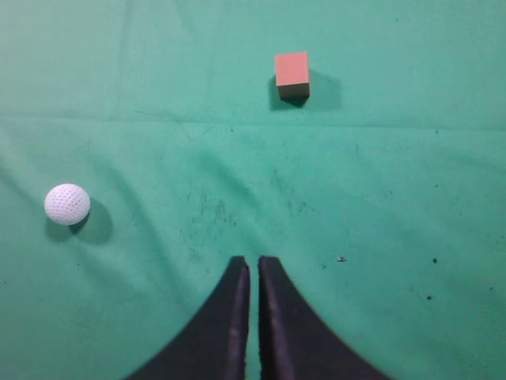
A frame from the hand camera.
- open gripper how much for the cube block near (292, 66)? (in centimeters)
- 3.1cm or so.
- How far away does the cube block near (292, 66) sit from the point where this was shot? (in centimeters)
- I'd say 37.5cm.
